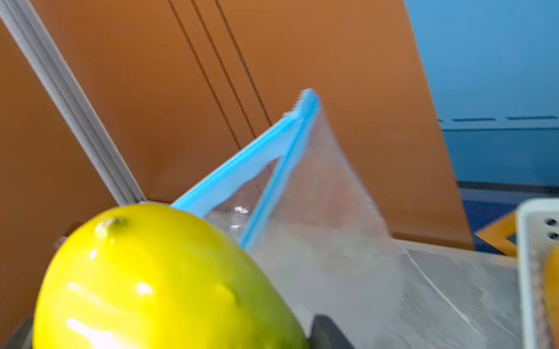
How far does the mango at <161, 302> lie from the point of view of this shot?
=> 3.0 inches
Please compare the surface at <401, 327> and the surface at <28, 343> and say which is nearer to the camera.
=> The surface at <28, 343>
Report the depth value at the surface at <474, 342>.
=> 19.6 inches
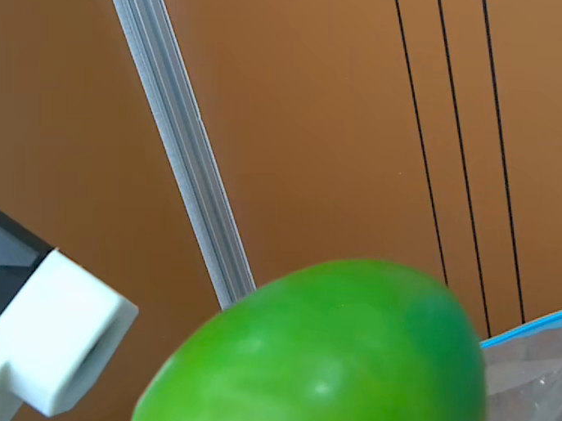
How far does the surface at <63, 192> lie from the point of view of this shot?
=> 25.3 inches
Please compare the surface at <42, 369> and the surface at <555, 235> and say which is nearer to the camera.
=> The surface at <42, 369>
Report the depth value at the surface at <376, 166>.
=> 21.5 inches
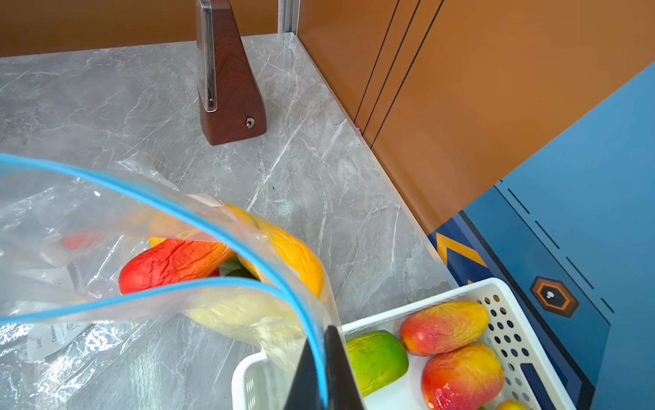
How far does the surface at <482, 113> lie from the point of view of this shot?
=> 12.6 inches
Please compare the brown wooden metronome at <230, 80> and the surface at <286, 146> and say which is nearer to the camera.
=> The brown wooden metronome at <230, 80>
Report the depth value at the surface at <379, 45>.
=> 17.0 inches
